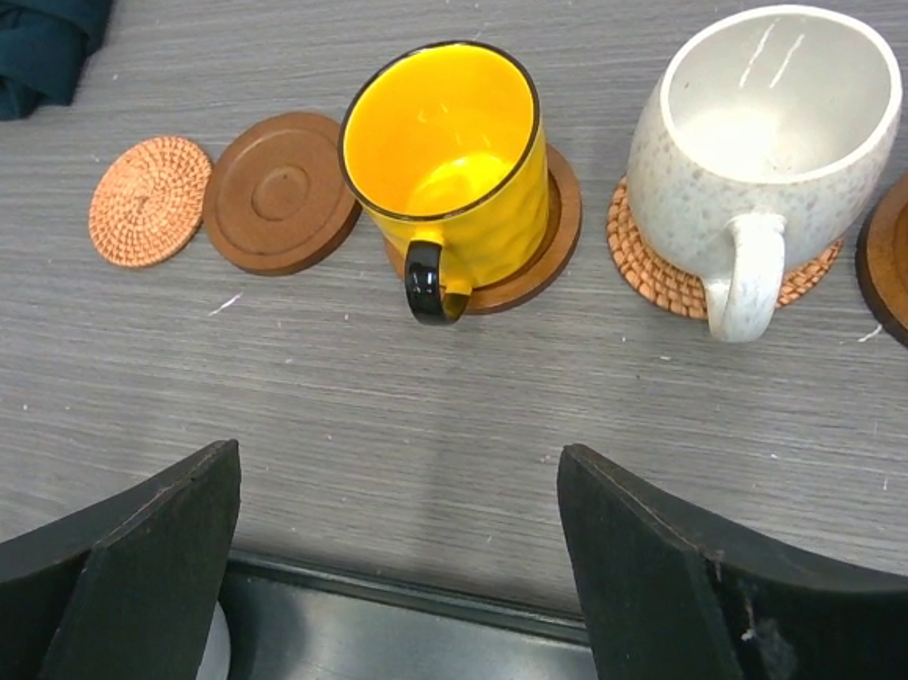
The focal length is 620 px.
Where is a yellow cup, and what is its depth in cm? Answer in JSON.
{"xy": [443, 144], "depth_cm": 32.3}
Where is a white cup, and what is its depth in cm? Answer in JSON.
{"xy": [764, 140], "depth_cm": 26.5}
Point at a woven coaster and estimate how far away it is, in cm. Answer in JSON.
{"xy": [151, 195], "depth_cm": 41.7}
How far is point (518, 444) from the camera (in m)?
0.310
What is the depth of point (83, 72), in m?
0.480
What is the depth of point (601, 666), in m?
0.117
